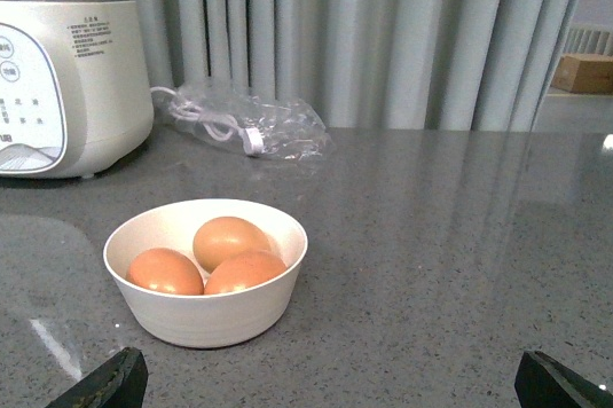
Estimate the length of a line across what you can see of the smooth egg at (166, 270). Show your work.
Real size ≈ 4.1 cm
Endpoints: (132, 262), (202, 280)
Apparent size = √((202 - 132)² + (280 - 262)²) = 72 px
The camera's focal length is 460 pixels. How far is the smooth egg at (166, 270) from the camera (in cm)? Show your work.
Depth = focal length · real size / apparent size = 460 · 4.1 / 72 = 26.2 cm
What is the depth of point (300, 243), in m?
0.281
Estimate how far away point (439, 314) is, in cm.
29.1
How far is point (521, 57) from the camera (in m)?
0.638
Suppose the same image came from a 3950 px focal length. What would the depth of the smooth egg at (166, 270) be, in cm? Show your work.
Depth = focal length · real size / apparent size = 3950 · 4.1 / 72 = 224.9 cm
